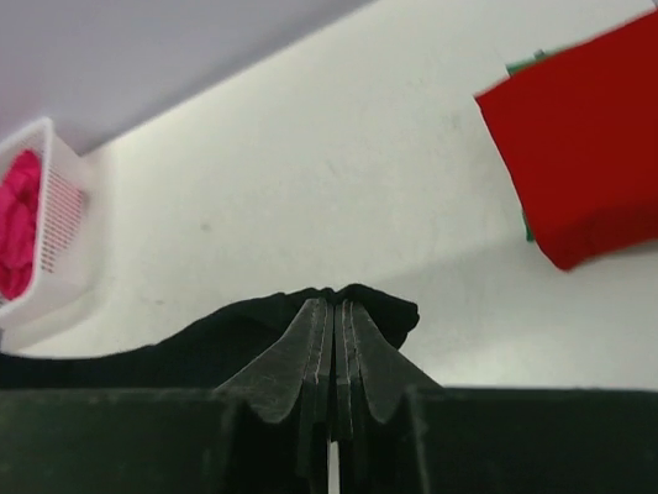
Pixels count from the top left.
How far back from the lens is the spot at 638,347 in inches? Tell me briefly.

It's 16.5 inches away.

Depth of the bunched magenta-pink t-shirt at 11,226 from the viewer in inches? Tell me briefly.

I'd estimate 34.4 inches.

What's the depth to the spot at 588,299 in inches? Tell me briefly.

17.7 inches.

